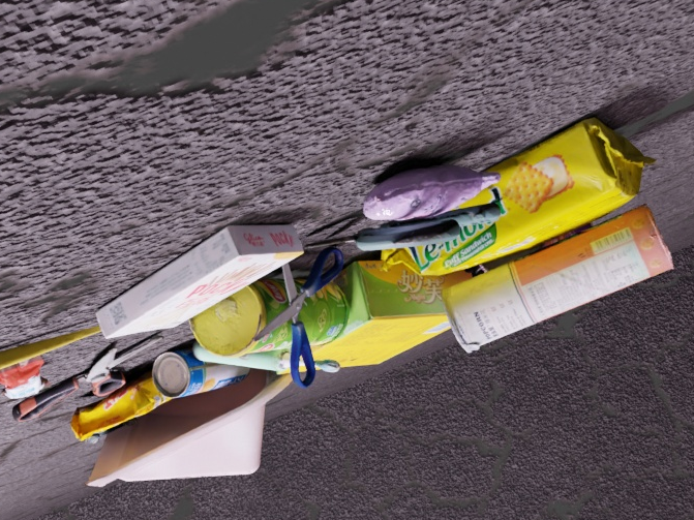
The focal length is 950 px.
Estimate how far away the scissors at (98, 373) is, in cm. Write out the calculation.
Opposite edges: (18, 420), (160, 333)
Actual size parallel to the image plane ≈ 17.7 cm
Apparent size = sqrt((160 - 18)^2 + (420 - 333)^2) = 167 px
Depth = focal length * actual size / apparent size = 950 * 17.7 / 167 = 100.7 cm
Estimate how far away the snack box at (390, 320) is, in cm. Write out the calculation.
Opposite edges: (314, 357), (468, 274)
Actual size parallel to the image plane ≈ 20.1 cm
Apparent size = sqrt((468 - 314)^2 + (357 - 274)^2) = 175 px
Depth = focal length * actual size / apparent size = 950 * 20.1 / 175 = 109.1 cm
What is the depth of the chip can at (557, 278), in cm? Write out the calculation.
Opposite edges: (450, 322), (661, 236)
Actual size parallel to the image plane ≈ 22.5 cm
Apparent size = sqrt((661 - 450)^2 + (322 - 236)^2) = 228 px
Depth = focal length * actual size / apparent size = 950 * 22.5 / 228 = 93.8 cm
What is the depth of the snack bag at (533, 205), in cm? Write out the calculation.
Opposite edges: (387, 266), (632, 144)
Actual size parallel to the image plane ≈ 25.8 cm
Apparent size = sqrt((632 - 387)^2 + (266 - 144)^2) = 274 px
Depth = focal length * actual size / apparent size = 950 * 25.8 / 274 = 89.5 cm
